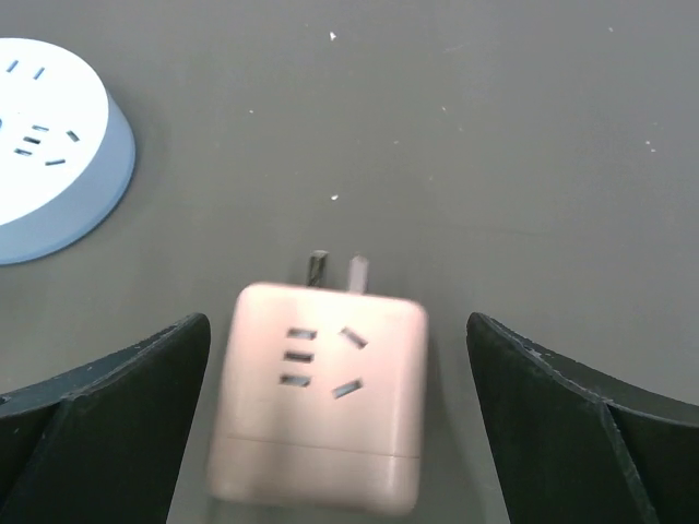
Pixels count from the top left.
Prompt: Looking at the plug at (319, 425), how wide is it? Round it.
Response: 6 cm or so.

